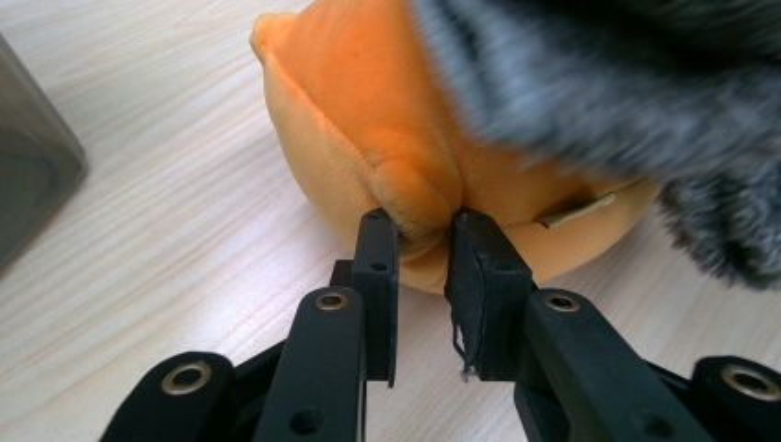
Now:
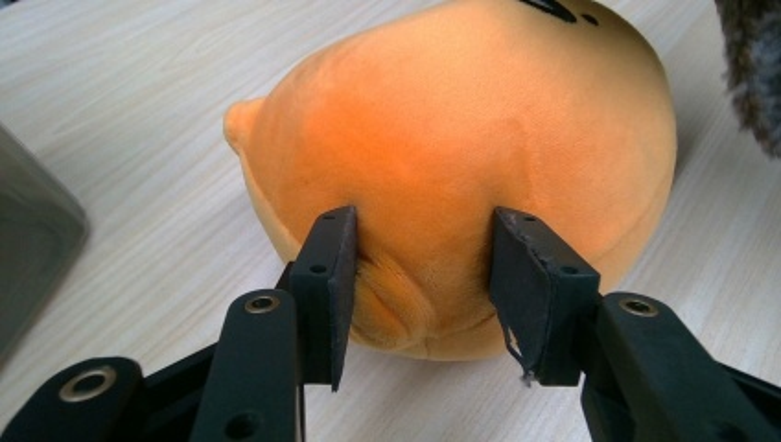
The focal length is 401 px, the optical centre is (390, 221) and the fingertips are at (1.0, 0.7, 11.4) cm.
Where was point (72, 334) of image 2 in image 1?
[59, 267]
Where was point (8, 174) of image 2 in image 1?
[22, 107]
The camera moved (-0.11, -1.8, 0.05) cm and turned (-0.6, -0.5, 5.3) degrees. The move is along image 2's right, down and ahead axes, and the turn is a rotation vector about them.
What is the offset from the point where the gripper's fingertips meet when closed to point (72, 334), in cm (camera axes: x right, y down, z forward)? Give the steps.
Match in image 1: (59, 267)
Lens distortion: small
With the camera's turn undone = (59, 267) rotated by (0.6, 0.5, -5.3) degrees = (71, 292)
Disparity in y = 292 - 334 = -42 px
Pixels from centre = 292 - 221 = 71 px
Depth = (focal length * move down - pixels from centre * move ahead) / disparity = (401 * (-1.8) - 71 * 0.05) / (-42) = (-721.8 - 3.55) / (-42) = -725.35 / (-42) = 17.3 cm
Right of the camera ~ -13.9 cm
Down from the camera ~ 4.9 cm
From the fingertips = (right, down, depth) - fingertips = (-13.9, 4.9, 17.3) - (1.0, 0.7, 11.4) = (-14.9, 4.2, 5.9) cm
Would the fingertips close on that exact spot? no
